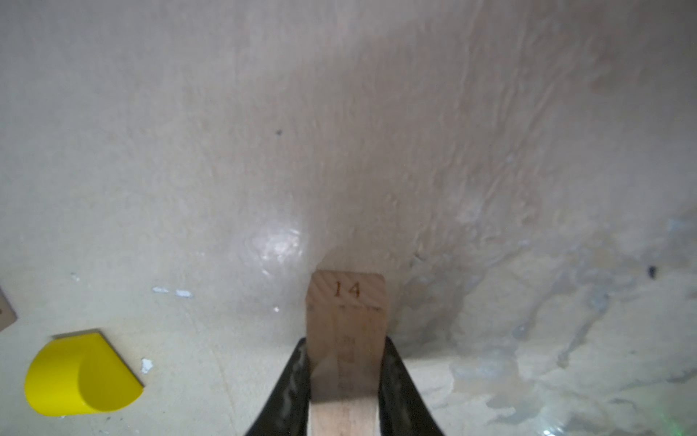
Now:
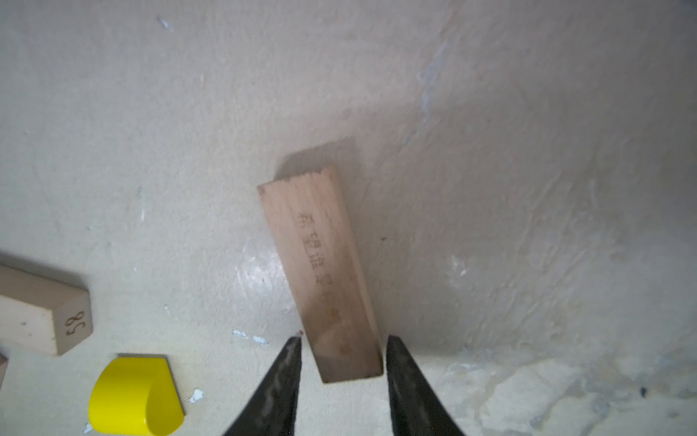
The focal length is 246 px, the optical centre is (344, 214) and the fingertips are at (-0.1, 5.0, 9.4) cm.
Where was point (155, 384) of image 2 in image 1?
[86, 359]
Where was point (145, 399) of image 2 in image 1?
[76, 376]
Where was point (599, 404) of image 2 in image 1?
[595, 298]
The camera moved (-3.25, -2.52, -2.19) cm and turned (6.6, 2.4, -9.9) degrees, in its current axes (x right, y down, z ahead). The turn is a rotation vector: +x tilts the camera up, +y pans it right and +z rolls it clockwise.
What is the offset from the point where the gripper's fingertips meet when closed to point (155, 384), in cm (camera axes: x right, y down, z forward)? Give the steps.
Same point in image 1: (86, 359)
Lens distortion: small
Corrected for the turn = (86, 359) rotated by (-6.6, -2.4, 9.9) degrees = (17, 354)
Parallax in x = 17 - 155 = -138 px
Pixels from centre = 17 - 344 = -327 px
Depth = (focal length * move right - pixels from centre * move ahead) / parallax = (246 * (-3.25) - (-327) * (-2.19)) / (-138) = (-799.5 - 716.13) / (-138) = -1515.63 / (-138) = 11.0 cm
Right of the camera ≈ -8.5 cm
Down from the camera ≈ 7.1 cm
From the fingertips = (right, down, depth) - fingertips = (-8.5, 7.1, 11.0) - (-0.1, 5.0, 9.4) = (-8.4, 2.1, 1.6) cm
Would the fingertips close on that exact spot? no
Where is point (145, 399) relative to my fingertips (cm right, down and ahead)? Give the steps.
Same point in image 1: (76, 376)
Lens distortion: small
Corrected for the turn = (76, 376) rotated by (-6.6, -2.4, 9.9) degrees = (-1, 372)
Parallax in x = -1 - 145 = -146 px
Pixels from centre = -1 - 344 = -345 px
Depth = (focal length * move right - pixels from centre * move ahead) / parallax = (246 * (-3.25) - (-345) * (-2.19)) / (-146) = (-799.5 - 755.55) / (-146) = -1555.05 / (-146) = 10.7 cm
Right of the camera ≈ -8.7 cm
Down from the camera ≈ 7.6 cm
From the fingertips = (right, down, depth) - fingertips = (-8.7, 7.6, 10.7) - (-0.1, 5.0, 9.4) = (-8.6, 2.6, 1.3) cm
Would the fingertips close on that exact spot? no
